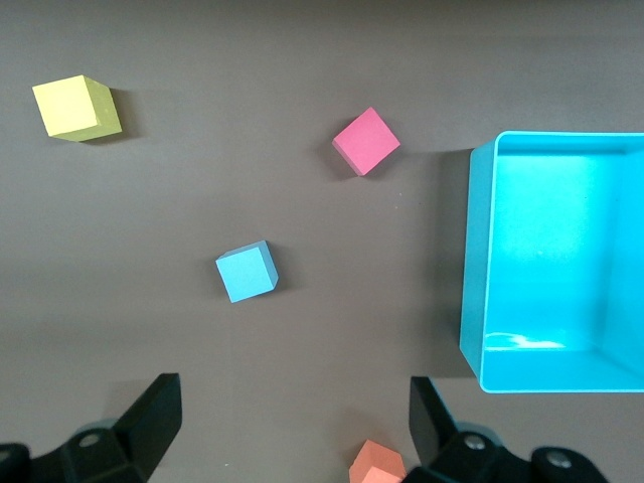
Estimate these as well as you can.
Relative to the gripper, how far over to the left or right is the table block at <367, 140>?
Right by 0.067 meters
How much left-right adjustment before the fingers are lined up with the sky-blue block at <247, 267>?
Left by 0.084 meters
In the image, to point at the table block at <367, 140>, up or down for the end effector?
Up
